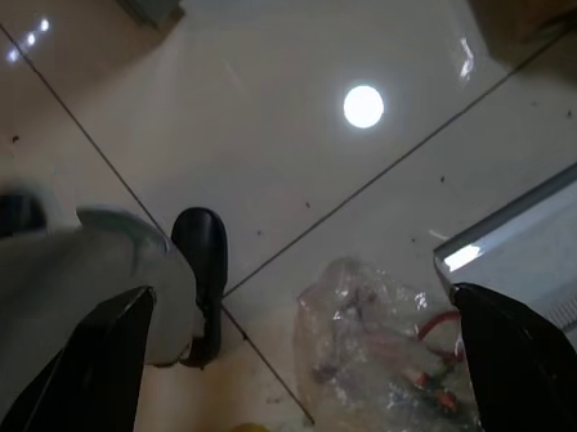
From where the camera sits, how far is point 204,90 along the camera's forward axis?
640 mm

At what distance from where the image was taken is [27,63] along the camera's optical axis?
2.091ft

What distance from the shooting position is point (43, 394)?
0.077 m

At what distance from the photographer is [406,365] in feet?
2.019

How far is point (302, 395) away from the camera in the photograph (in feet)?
2.154

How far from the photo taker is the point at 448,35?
2.102 ft

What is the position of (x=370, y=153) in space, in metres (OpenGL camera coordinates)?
(0.100, 0.077, -0.648)

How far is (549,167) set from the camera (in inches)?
25.44

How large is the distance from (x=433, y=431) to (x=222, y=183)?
1.235ft

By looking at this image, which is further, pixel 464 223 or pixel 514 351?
pixel 464 223

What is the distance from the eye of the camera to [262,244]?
25.71 inches

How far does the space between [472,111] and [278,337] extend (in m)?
0.366

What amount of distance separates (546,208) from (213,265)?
0.403 meters

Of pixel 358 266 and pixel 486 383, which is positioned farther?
pixel 358 266

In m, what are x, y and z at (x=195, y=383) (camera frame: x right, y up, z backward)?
(-0.120, -0.216, -0.667)

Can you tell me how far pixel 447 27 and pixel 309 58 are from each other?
170 mm

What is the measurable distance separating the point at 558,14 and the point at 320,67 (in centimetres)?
25.7

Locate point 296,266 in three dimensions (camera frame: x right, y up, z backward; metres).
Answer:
(0.010, -0.063, -0.652)

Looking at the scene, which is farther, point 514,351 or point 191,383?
point 191,383

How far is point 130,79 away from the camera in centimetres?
63.8

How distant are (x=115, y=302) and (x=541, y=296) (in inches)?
24.56
